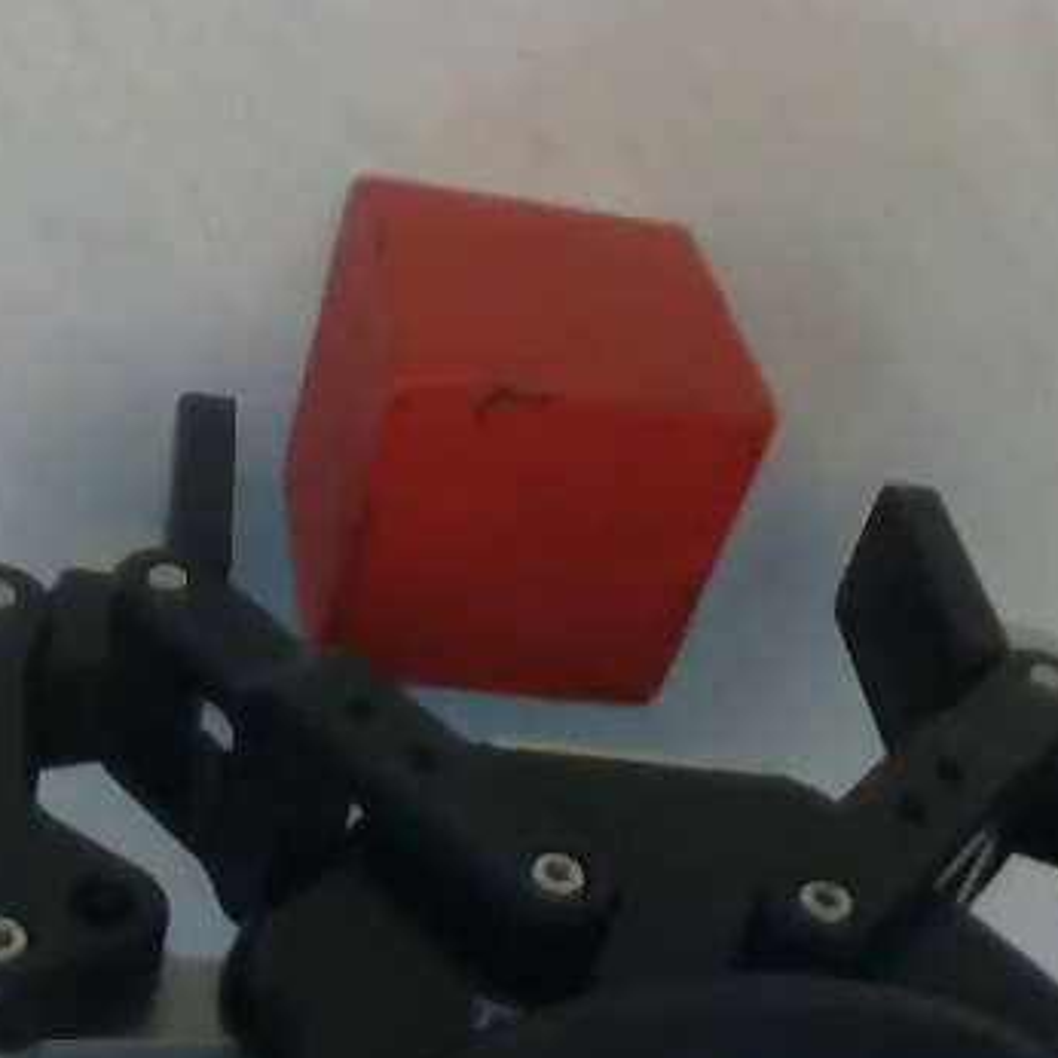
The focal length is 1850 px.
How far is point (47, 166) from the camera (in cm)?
24.9
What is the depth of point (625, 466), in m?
0.23
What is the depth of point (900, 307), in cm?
27.7
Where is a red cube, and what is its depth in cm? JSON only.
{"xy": [536, 417], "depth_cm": 22.2}
